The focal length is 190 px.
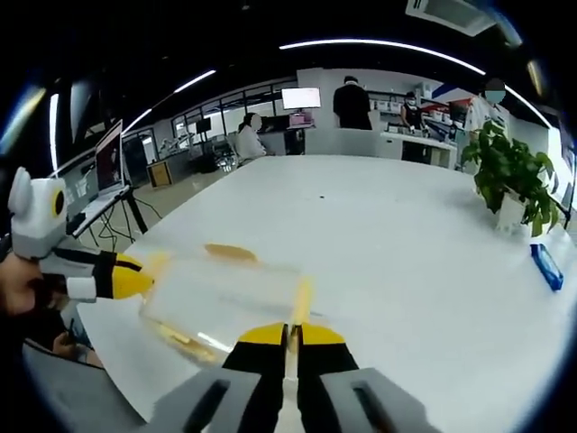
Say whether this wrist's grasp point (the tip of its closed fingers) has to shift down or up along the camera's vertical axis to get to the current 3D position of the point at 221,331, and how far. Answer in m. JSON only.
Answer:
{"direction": "down", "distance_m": 0.065}

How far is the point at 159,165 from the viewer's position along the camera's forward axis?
11.175ft

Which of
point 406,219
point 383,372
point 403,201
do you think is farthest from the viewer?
point 403,201

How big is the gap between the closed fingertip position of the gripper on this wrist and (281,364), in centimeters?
6.2

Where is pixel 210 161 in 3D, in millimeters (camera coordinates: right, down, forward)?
(-1834, -1575, 3925)

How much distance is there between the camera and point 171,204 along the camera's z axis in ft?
8.240

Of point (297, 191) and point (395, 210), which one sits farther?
point (297, 191)

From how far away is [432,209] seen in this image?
16.03 inches

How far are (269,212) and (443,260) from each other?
1.328 ft

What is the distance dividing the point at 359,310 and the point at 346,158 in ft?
2.932

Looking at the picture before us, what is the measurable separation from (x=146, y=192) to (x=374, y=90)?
19.154 ft

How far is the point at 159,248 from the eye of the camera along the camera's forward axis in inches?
15.32

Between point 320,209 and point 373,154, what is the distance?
0.706 meters

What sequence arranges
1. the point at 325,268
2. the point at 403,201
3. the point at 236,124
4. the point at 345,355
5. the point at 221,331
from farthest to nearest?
the point at 236,124 > the point at 403,201 > the point at 325,268 > the point at 221,331 > the point at 345,355

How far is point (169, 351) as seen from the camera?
176 millimetres

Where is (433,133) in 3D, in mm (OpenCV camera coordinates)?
(3117, -2088, 2845)

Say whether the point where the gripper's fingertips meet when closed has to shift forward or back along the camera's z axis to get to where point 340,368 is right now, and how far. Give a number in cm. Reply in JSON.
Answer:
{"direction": "back", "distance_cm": 6.7}

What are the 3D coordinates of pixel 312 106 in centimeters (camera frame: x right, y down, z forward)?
(32.7, -176.7, 232.3)

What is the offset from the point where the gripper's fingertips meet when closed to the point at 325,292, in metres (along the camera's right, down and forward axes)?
(0.037, 0.033, 0.122)

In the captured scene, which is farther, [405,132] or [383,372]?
[405,132]

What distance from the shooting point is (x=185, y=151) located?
12.373 ft

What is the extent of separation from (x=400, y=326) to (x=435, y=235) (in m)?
0.242

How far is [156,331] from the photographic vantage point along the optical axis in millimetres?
199

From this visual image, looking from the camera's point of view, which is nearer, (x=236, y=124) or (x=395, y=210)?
(x=395, y=210)

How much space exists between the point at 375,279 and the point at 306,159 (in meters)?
0.832

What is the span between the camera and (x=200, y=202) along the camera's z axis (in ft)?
1.983

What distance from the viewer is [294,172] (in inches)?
29.76
